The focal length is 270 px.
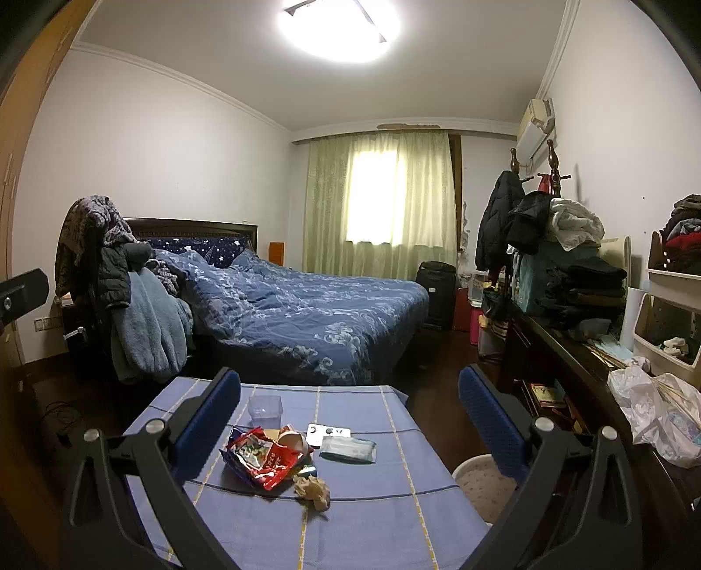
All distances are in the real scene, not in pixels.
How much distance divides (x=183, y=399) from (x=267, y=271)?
2.151 metres

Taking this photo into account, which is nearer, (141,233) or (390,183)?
(141,233)

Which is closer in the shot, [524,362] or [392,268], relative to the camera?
[524,362]

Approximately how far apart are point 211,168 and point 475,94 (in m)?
2.873

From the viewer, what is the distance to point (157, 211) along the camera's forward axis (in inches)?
74.46

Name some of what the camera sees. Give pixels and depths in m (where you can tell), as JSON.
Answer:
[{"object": "clear plastic cup", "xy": [264, 410]}, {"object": "torn red snack wrapper", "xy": [263, 461], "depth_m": 0.333}, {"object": "white bin", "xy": [476, 485], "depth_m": 0.470}, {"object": "blue tablecloth", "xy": [373, 518], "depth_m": 0.267}]

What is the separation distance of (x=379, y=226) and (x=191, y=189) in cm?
226.3

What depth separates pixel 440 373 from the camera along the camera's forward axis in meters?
1.865

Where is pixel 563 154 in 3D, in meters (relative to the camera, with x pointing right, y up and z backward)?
(1.600, 1.038, -1.360)

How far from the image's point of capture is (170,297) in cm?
84.7

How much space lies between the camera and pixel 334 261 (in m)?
3.626

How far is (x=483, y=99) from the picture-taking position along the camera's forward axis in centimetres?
205.3

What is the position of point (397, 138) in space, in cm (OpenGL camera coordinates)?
(59.7, 200.1, -308.8)

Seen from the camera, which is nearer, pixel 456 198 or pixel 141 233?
pixel 141 233

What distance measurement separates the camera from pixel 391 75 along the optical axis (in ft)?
6.421

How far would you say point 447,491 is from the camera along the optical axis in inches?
12.15

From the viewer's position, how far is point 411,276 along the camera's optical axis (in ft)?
10.686

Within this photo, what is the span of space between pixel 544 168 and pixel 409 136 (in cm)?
177.9
